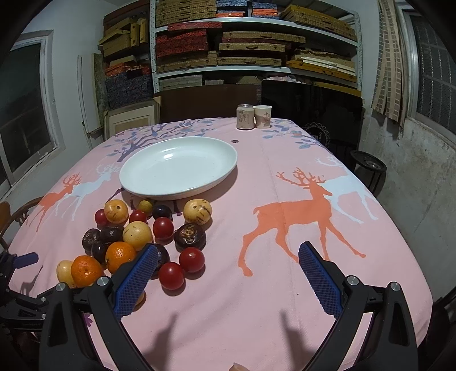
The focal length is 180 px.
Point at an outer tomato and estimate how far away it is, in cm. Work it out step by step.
Location: (190, 258)
Endpoints: (182, 250), (201, 269)
Size in pixels = √((201 - 182)² + (269 - 250)²) = 27 px
Physical size ≈ 2.9 cm
Depth = focal length · physical size / size in pixels = 180 · 2.9 / 27 = 19.3 cm
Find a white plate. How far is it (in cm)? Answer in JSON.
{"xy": [178, 168], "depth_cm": 38.1}
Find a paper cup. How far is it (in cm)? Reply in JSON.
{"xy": [262, 111], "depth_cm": 58.2}
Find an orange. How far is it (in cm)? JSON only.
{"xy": [119, 252], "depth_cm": 16.5}
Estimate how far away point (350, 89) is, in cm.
110.0
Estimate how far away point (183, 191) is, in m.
0.261
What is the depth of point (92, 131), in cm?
123.7
